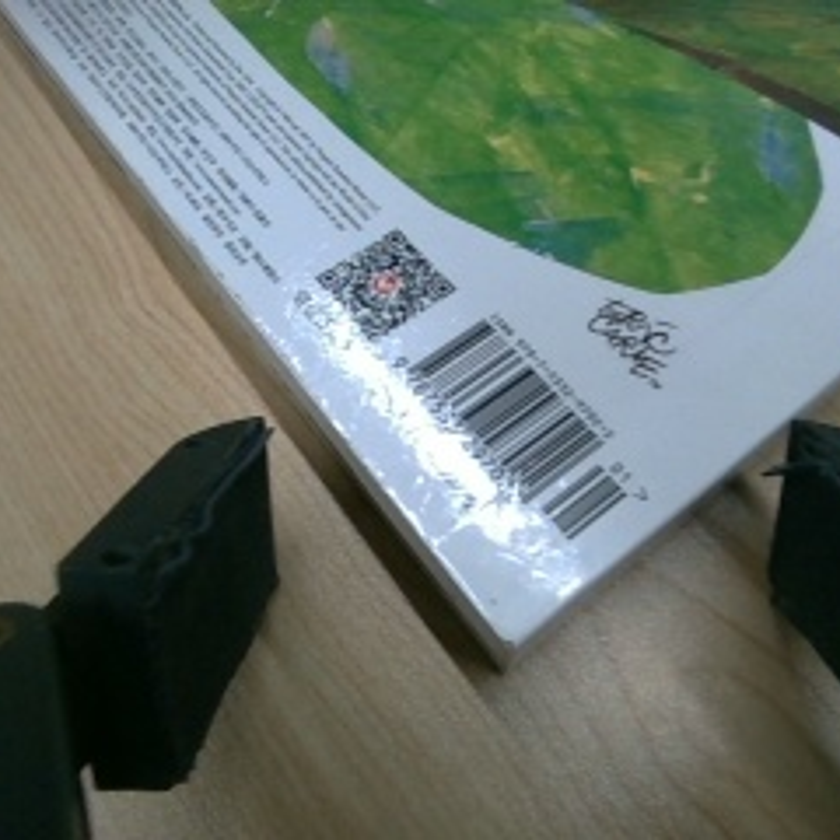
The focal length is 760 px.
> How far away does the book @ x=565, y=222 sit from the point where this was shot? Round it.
Maybe 12 centimetres.
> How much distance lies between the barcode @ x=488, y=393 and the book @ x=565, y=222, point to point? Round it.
Approximately 3 centimetres.
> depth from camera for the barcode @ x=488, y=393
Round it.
That's 10 centimetres.
